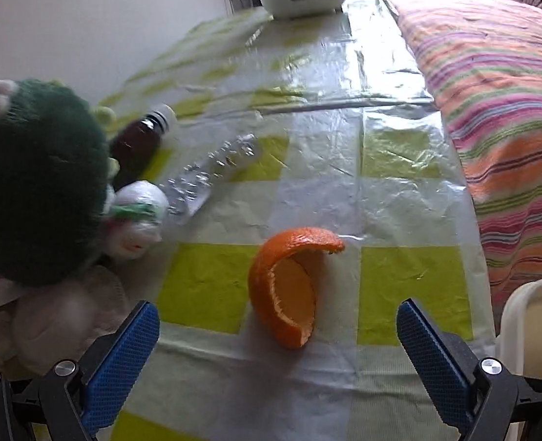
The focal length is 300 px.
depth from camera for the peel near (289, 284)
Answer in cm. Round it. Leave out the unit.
13

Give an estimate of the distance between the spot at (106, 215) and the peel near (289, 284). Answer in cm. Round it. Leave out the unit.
10

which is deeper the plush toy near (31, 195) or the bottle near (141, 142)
bottle

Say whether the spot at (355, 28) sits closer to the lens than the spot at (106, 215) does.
Nope.

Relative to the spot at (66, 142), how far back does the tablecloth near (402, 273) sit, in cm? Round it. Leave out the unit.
3

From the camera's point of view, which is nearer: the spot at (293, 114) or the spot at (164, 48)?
spot at (293, 114)

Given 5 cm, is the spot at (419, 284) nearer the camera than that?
Nope.

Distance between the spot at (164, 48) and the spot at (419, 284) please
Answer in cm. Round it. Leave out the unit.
110

